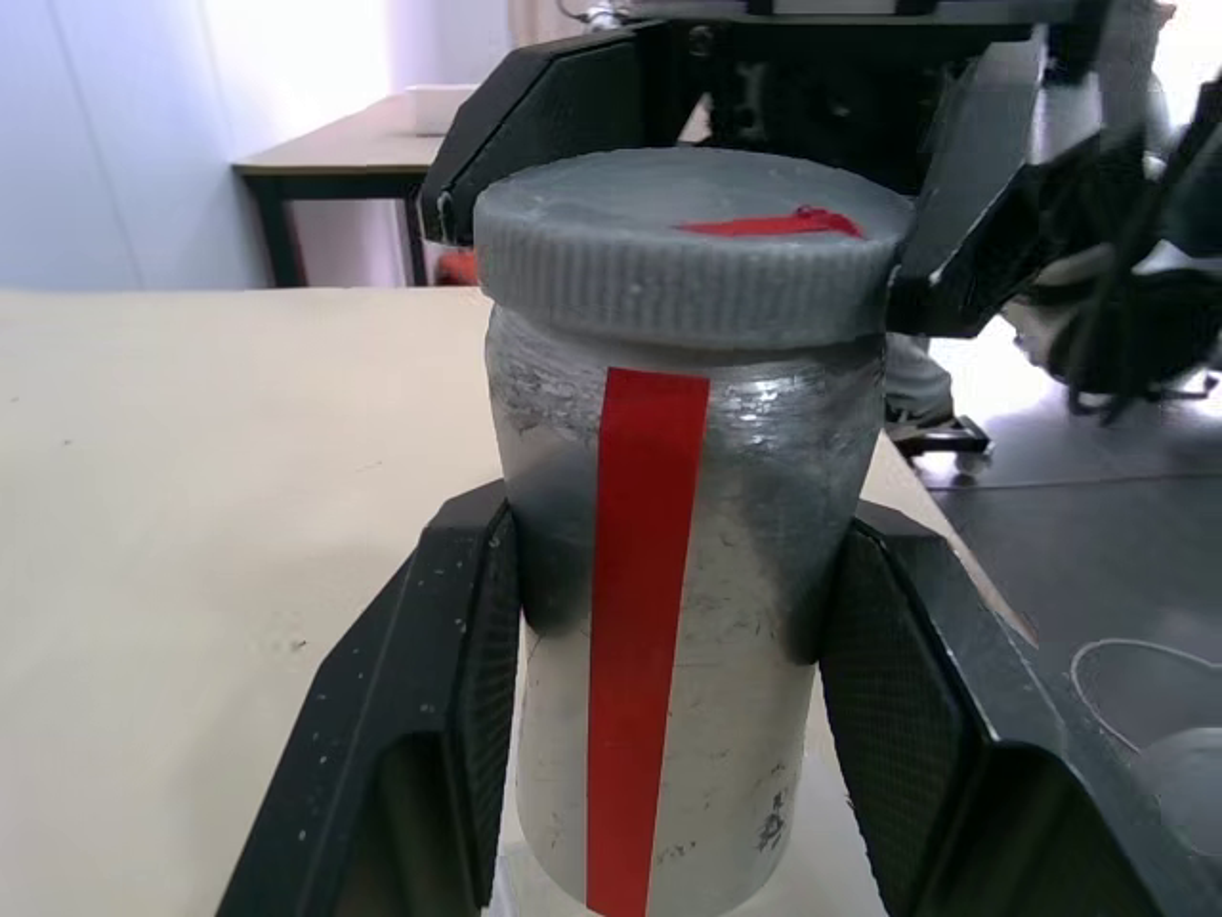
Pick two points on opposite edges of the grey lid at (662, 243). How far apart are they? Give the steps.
Physical size ≈ 3.8 cm
Opposite edges: (476, 228), (893, 263)
Size in the image = √((893 − 476)² + (263 − 228)²) = 418 px
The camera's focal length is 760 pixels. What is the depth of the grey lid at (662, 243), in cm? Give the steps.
Depth = focal length × physical size ÷ size in the image = 760 × 3.8 ÷ 418 = 6.9 cm
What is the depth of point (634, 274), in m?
0.063
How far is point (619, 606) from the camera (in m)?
0.079
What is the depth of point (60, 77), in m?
0.801
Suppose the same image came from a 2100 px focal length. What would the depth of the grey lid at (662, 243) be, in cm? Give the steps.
Depth = focal length × physical size ÷ size in the image = 2100 × 3.8 ÷ 418 = 19.1 cm
